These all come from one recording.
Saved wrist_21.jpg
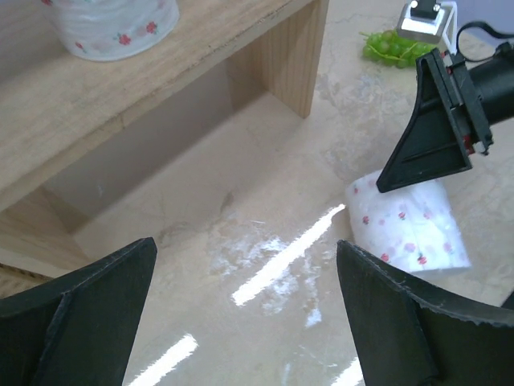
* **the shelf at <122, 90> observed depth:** 253 millimetres
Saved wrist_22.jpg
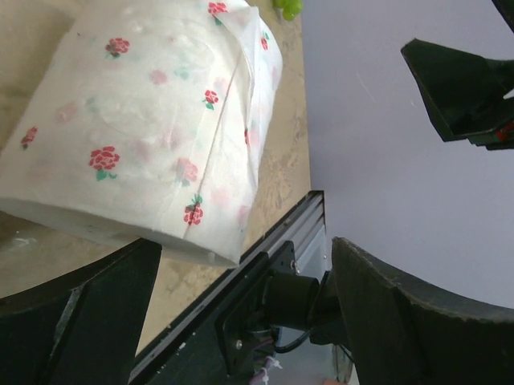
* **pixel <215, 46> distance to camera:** 131 millimetres
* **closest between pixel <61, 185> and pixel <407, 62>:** Pixel <61, 185>
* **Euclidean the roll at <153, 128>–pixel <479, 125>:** 230 millimetres
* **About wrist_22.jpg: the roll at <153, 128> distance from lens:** 111 millimetres
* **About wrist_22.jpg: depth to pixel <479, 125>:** 226 millimetres
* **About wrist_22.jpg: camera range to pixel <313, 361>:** 613 millimetres
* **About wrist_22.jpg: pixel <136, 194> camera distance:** 105 millimetres
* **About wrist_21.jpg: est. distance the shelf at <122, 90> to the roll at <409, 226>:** 296 millimetres
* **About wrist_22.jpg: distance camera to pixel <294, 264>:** 469 millimetres
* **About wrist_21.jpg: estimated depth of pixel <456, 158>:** 264 millimetres
